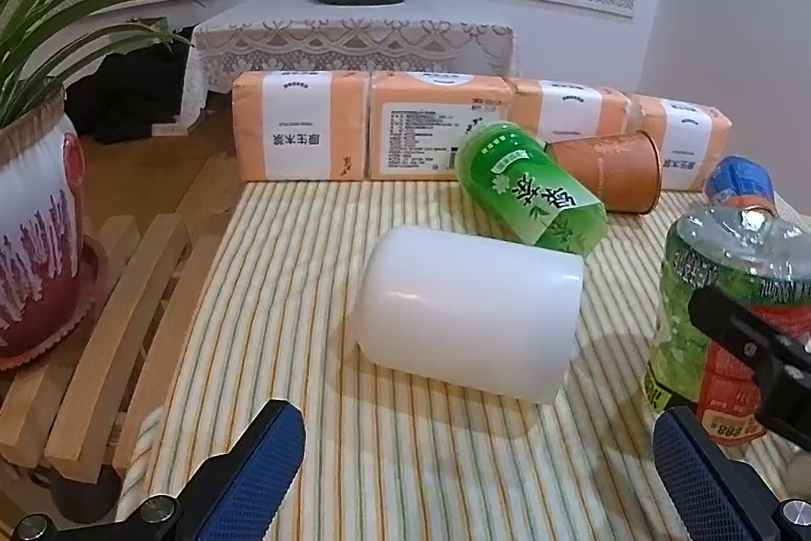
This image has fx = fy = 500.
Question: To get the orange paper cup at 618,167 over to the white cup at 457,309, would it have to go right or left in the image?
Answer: left

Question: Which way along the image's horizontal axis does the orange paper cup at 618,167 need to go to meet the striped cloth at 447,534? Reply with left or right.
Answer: left

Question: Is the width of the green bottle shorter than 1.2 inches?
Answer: no

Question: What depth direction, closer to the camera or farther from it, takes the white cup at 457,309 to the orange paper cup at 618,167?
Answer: farther

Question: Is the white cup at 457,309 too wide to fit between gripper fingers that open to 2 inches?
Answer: yes

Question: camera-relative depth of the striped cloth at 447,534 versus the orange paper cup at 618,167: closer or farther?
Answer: closer

